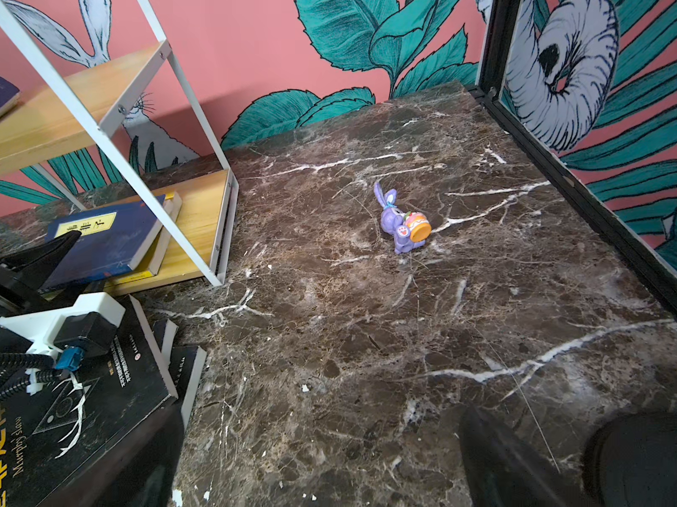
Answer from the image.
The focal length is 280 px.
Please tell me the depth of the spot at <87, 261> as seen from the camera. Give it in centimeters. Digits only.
34.0
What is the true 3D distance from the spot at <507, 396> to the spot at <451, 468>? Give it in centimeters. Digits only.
7.3
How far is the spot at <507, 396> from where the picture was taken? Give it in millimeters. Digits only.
246
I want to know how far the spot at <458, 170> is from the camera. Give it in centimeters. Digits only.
41.6
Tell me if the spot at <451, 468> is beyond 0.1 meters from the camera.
yes
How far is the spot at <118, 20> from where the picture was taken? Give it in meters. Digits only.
0.439
